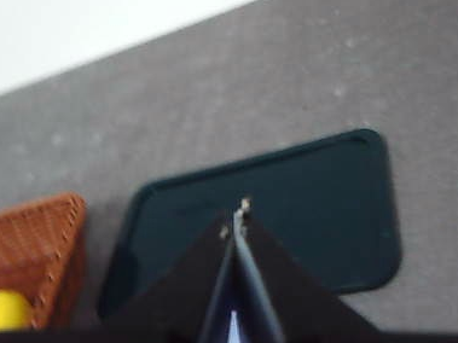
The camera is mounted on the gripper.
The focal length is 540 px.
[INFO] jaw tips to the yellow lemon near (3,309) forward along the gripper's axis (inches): 11
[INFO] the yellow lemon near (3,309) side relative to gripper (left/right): left
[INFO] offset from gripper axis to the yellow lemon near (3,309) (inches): 8 to the left, then 10 down
